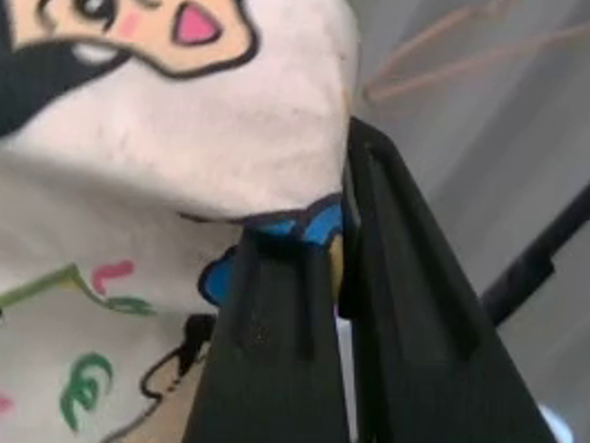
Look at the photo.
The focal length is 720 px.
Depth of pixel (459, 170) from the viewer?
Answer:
Approximately 4 ft
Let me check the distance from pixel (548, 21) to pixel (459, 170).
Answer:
Approximately 1 ft
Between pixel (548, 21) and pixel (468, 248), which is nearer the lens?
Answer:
Pixel (548, 21)
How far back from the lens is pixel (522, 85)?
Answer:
Approximately 4 ft
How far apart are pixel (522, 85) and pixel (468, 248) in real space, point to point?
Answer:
Approximately 1 ft
